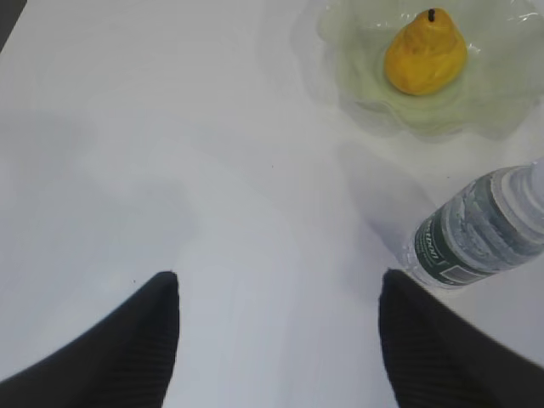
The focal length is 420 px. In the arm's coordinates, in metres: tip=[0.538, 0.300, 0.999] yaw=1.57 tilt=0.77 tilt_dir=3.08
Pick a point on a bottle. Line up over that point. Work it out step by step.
Bottle: at (486, 231)
Going straight down, the gripper lands at: (258, 342)
Gap right in the picture ≈ 0.130 m
Gap up in the picture ≈ 0.059 m
Picture right, in the arm's axes = (cos(yaw), sin(yaw)) = (cos(1.57), sin(1.57)) = (0.001, 1.000)
Picture up, in the arm's axes = (-sin(yaw), cos(yaw)) = (-1.000, 0.001)
Move = gap right × picture right + gap up × picture up = 0.130 × (0.001, 1.000) + 0.059 × (-1.000, 0.001) = (-0.059, 0.130) m
New position = tip + move = (0.538, 0.300) + (-0.059, 0.130) = (0.479, 0.430) m
Length of the move = √((-0.059)² + 0.130²) = 0.143 m
Lined up before the move (within 0.02 m)? 0.143 ≥ 0.02, so no
